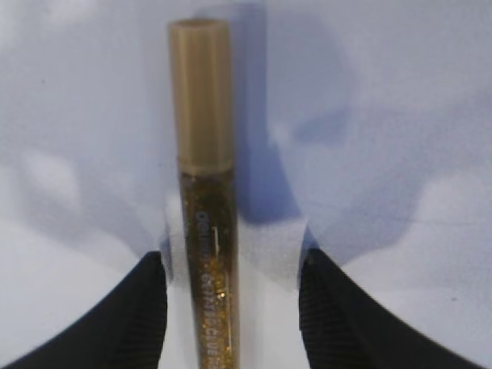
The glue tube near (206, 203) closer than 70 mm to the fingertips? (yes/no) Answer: Yes
